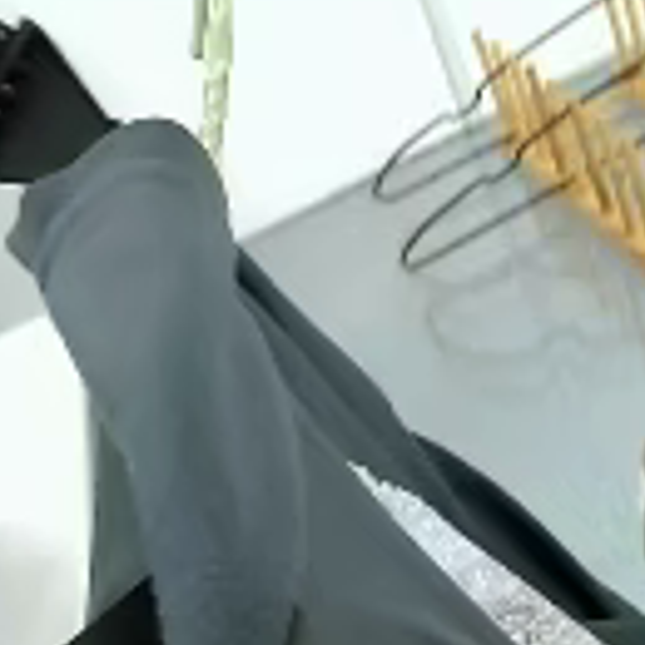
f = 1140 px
### How far does the surface at x=290, y=280 lie from the point of view of this shot? No need to be exact.
Estimated at 41 inches.

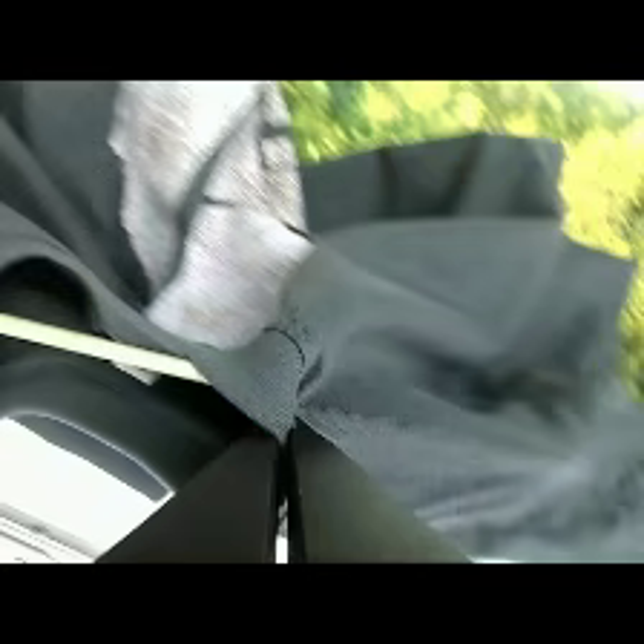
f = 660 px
### How far does the surface at x=24, y=527 lie from the point of view of this shot? No need to be exact.
Estimated at 17 inches.

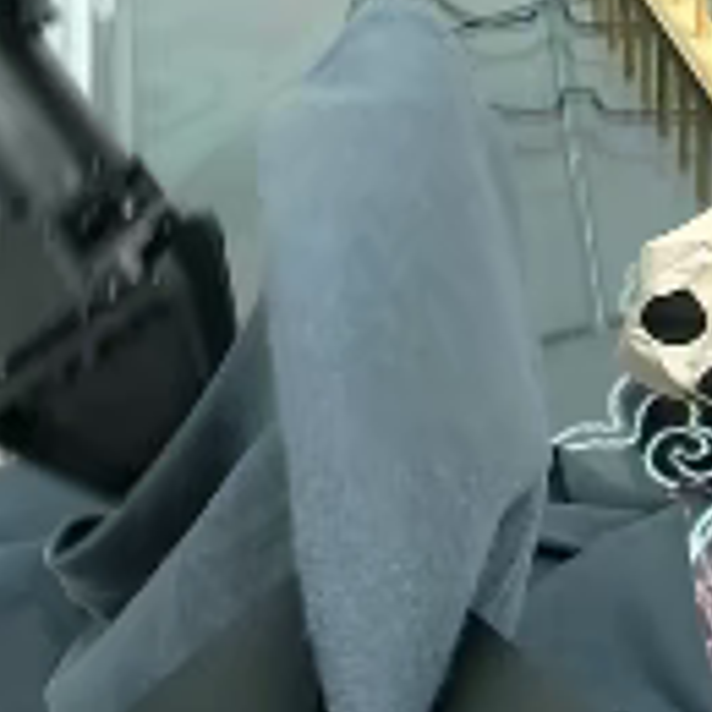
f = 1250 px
### How far does the surface at x=610, y=145 lie from the point of view of this shot? No need to be exact.
Estimated at 28 inches.

